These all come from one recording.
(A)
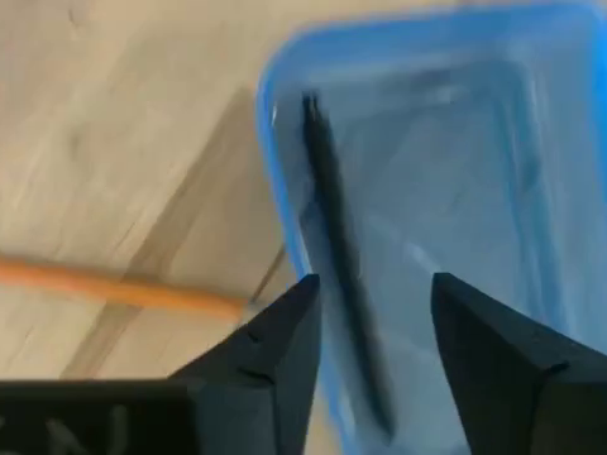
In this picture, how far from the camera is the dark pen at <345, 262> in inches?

6.6 in

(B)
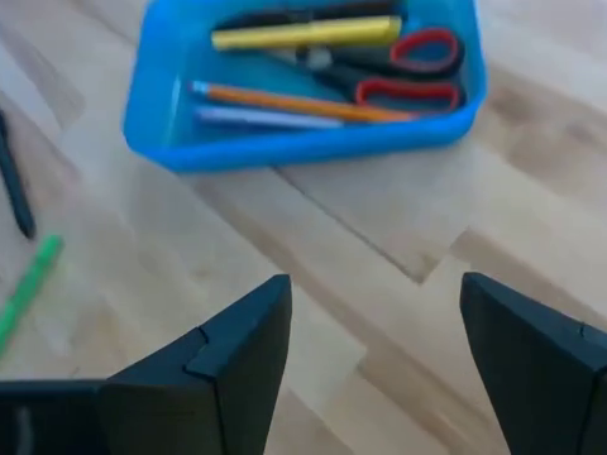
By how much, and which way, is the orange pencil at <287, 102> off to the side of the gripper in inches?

left by 2.0 in

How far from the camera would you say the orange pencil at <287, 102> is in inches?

10.7 in

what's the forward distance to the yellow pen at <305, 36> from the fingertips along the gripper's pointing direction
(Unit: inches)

8.4 in

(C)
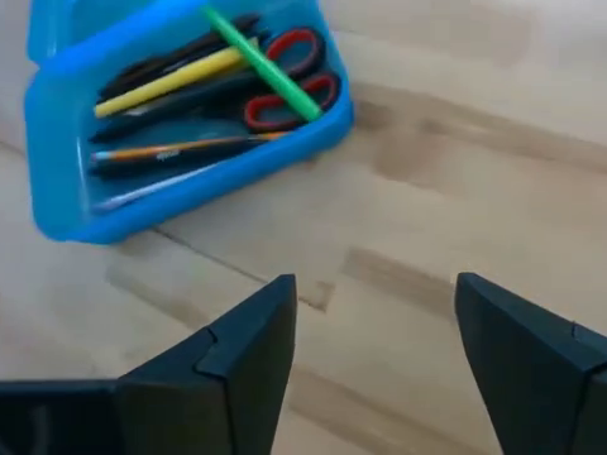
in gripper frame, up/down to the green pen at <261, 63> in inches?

up by 2.4 in

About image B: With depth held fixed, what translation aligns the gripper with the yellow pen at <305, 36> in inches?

left by 1.6 in, then up by 3.1 in

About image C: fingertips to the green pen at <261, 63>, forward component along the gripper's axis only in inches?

7.2 in

